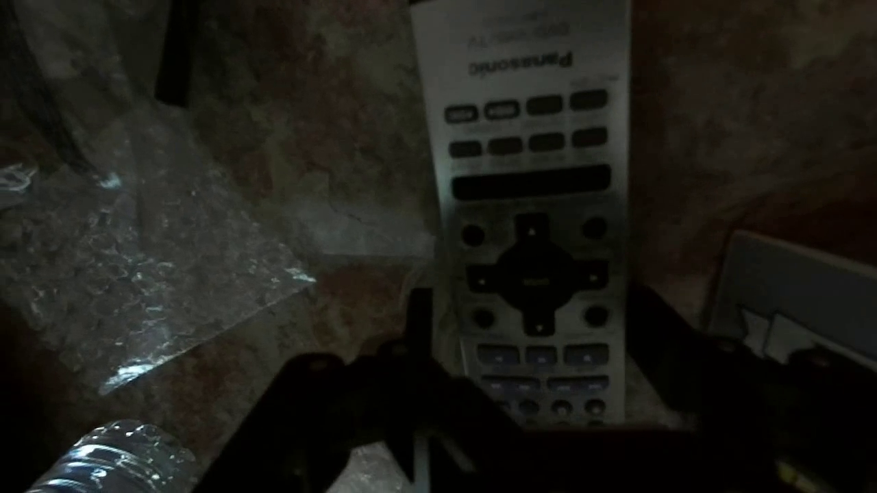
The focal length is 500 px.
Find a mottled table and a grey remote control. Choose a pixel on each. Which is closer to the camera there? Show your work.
Mottled table: pixel (343, 88), depth: about 16.3 cm
Grey remote control: pixel (531, 160), depth: about 13.2 cm
Compare the depths: 13.2 < 16.3
Closer to the camera: grey remote control
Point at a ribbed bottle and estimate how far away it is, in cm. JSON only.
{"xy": [130, 454], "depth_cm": 23.4}
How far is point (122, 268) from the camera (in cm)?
20.4
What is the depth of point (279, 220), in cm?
18.6
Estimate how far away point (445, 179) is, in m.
0.139
